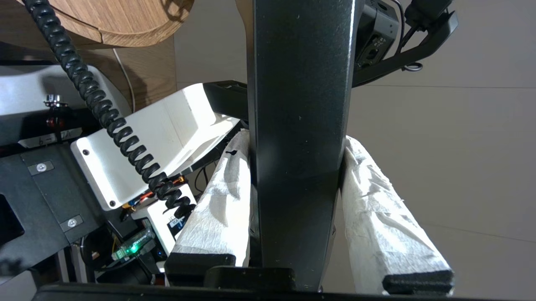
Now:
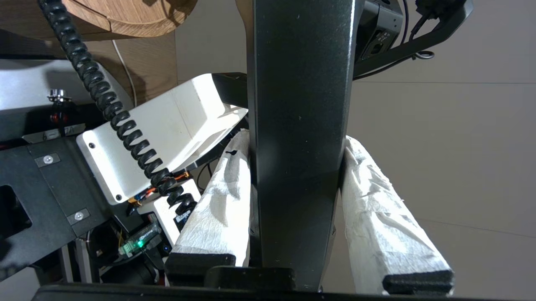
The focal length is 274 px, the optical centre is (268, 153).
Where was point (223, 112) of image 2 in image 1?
[214, 121]
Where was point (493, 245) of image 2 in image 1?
[490, 249]
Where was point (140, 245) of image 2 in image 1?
[133, 250]
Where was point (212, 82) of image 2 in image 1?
[204, 92]
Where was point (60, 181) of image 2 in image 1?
[53, 189]
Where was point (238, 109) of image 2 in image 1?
[229, 117]
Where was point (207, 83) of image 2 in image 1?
[198, 93]
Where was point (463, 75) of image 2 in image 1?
[460, 79]
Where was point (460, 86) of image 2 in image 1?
[457, 91]
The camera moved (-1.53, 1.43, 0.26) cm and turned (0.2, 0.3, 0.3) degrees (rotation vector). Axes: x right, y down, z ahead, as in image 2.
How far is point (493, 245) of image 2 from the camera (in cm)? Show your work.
Same point in image 1: (490, 249)
Lens distortion: small
Without the rotation = (490, 249) rotated by (-0.2, -0.3, -0.3) degrees = (488, 249)
Shift in x = 488 - 493 = -5 px, too small to triangulate
Depth by eye ~ 95.2 cm
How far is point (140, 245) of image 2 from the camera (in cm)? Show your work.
Same point in image 1: (133, 250)
Lens distortion: small
Without the rotation = (133, 250) rotated by (-0.2, -0.3, -0.3) degrees = (132, 252)
Shift in x = 132 - 140 = -8 px, too small to triangulate
Depth by eye ~ 46.0 cm
